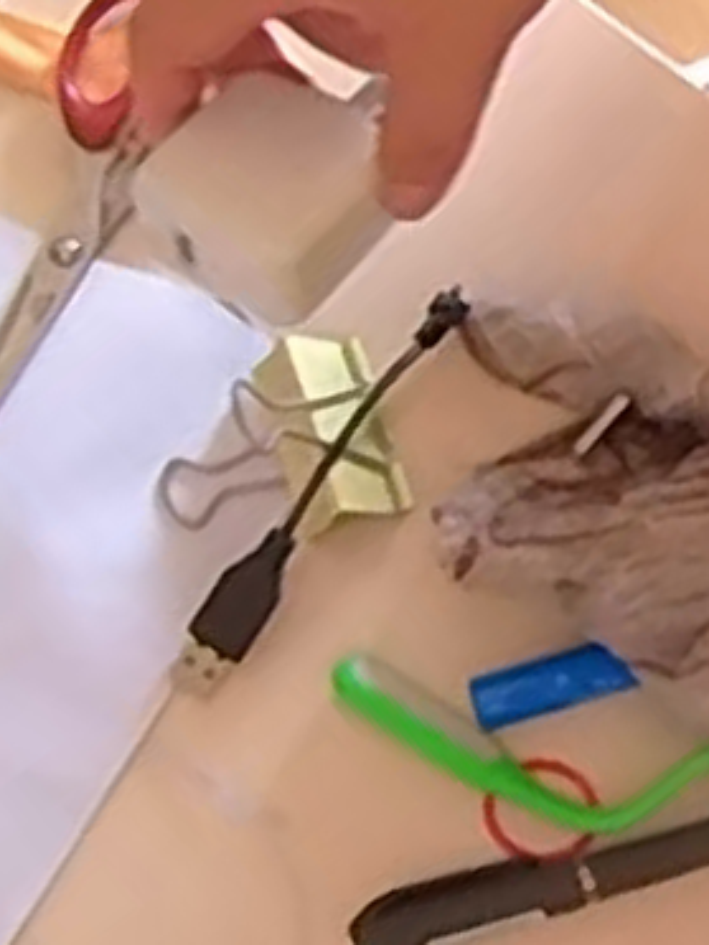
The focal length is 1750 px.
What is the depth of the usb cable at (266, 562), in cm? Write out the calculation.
Edge pixels: (454, 286), (186, 687)
True size: about 12.6 cm
Size in the image = sqrt((454 - 186)^2 + (687 - 286)^2) = 482 px
Depth = focal length * true size / size in the image = 1750 * 12.6 / 482 = 45.7 cm
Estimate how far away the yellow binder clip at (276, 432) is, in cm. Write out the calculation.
Edge pixels: (155, 492), (410, 492)
True size: about 6.6 cm
Size in the image = 410 - 155 = 255 px
Depth = focal length * true size / size in the image = 1750 * 6.6 / 255 = 45.3 cm
